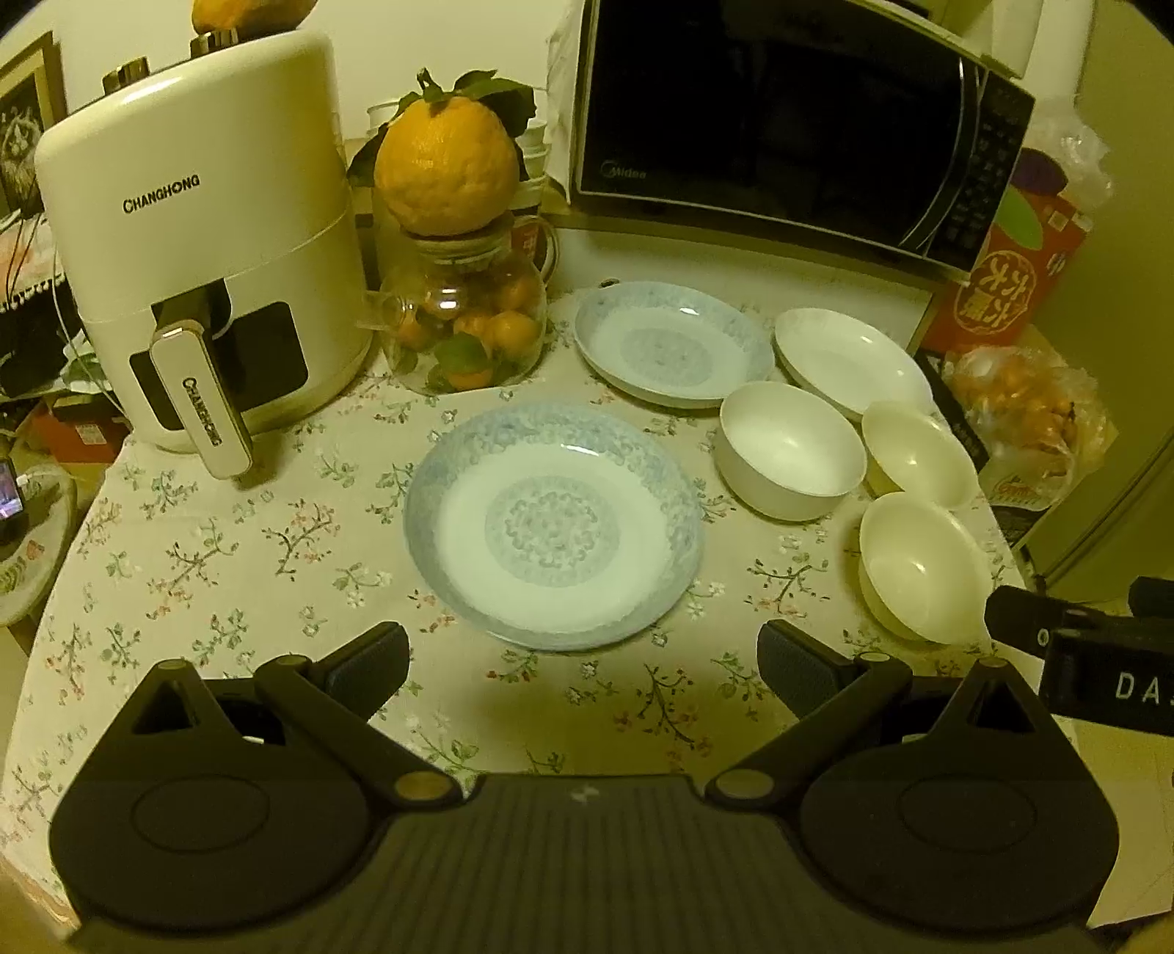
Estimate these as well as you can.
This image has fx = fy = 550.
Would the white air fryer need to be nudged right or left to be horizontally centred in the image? Right.
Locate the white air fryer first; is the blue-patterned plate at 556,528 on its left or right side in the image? Right.
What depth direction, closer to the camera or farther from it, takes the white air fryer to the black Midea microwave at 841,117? Farther.
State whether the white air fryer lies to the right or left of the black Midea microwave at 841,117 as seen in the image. Left.
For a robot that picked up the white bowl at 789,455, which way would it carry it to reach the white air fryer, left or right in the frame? Left.
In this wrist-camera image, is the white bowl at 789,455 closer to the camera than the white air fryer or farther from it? Farther.
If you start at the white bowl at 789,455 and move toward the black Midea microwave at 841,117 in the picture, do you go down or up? Up.
